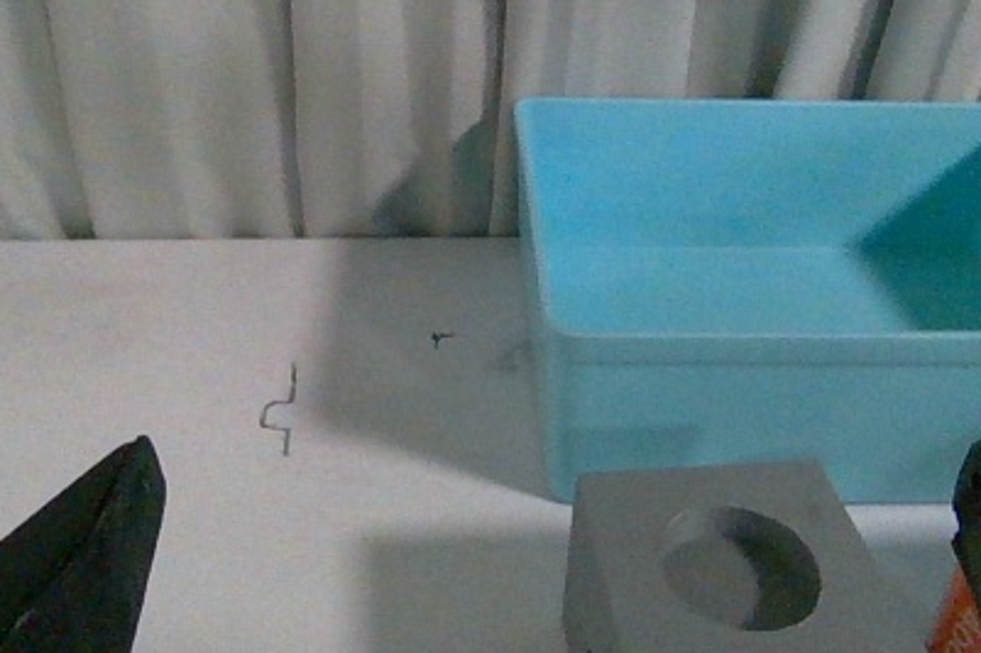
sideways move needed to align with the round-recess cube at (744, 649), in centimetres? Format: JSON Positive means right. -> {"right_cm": 7.4}
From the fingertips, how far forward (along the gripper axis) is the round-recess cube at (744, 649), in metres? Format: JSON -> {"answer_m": 0.102}
